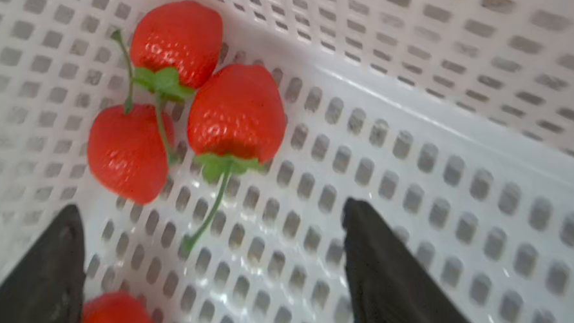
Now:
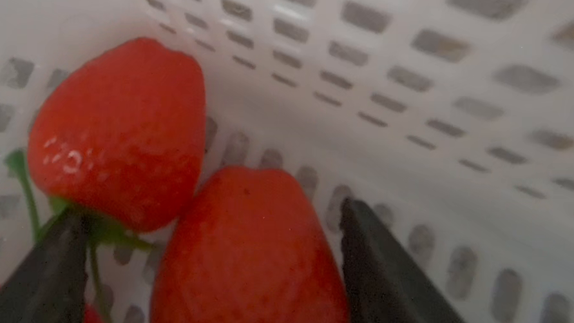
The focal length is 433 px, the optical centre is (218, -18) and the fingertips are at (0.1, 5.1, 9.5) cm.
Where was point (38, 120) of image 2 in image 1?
[134, 33]
